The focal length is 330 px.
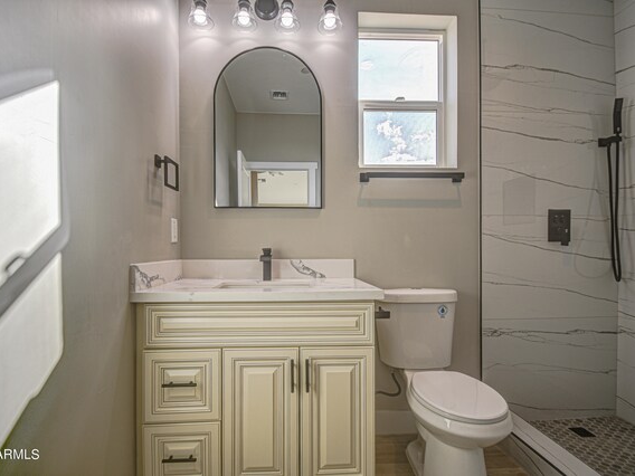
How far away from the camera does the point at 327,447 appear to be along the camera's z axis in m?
1.26

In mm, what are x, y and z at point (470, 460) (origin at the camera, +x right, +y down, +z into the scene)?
(555, 812, 1214)

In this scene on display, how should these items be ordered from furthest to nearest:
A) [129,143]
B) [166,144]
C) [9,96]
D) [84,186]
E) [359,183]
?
1. [359,183]
2. [166,144]
3. [129,143]
4. [84,186]
5. [9,96]

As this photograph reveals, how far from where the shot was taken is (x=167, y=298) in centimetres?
122

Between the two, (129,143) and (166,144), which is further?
(166,144)

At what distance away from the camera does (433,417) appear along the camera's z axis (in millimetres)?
1204

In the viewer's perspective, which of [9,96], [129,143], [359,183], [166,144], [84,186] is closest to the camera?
[9,96]

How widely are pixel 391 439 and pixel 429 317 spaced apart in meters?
0.71

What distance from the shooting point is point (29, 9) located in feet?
2.25

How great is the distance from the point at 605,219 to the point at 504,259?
628 mm

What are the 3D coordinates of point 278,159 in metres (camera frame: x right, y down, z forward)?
(-0.21, -0.43, 1.80)

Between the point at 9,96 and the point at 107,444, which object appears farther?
the point at 107,444

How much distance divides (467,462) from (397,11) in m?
2.16

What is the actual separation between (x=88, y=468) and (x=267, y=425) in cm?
56

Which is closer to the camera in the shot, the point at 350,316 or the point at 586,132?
the point at 350,316

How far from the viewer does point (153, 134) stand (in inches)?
54.4

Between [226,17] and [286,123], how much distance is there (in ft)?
2.12

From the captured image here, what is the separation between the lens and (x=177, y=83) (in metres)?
1.72

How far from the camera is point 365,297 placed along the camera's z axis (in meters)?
1.27

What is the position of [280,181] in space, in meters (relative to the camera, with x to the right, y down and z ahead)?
(-0.20, -0.31, 1.80)

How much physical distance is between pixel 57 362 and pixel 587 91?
2659 mm

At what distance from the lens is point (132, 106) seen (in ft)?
3.88

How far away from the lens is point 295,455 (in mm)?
1250
